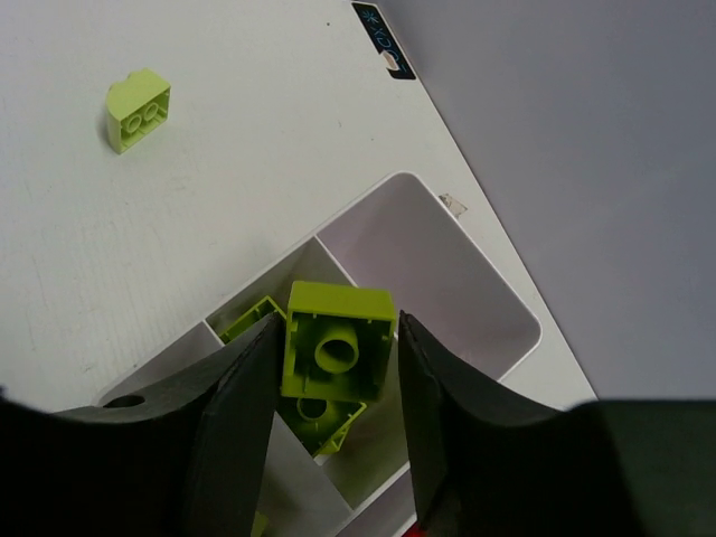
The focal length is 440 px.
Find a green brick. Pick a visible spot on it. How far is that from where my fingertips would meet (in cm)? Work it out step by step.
Where the fingertips would meet: at (339, 323), depth ≈ 14.9 cm
Green brick: at (339, 324), depth ≈ 13.9 cm
Forward = object depth - fingertip depth = 13.9 - 14.9 = -1.0 cm
Right of the fingertips ≈ 0.0 cm
Down from the fingertips ≈ -0.1 cm
Straight-line distance = sqrt(forward^2 + right^2 + down^2) = sqrt((-1.0)^2 + 0.0^2 + (-0.1)^2) = 1.0 cm
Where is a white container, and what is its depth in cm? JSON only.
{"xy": [396, 241], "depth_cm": 21.4}
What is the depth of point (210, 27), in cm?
36.7
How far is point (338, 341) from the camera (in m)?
0.15
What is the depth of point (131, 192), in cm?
27.4
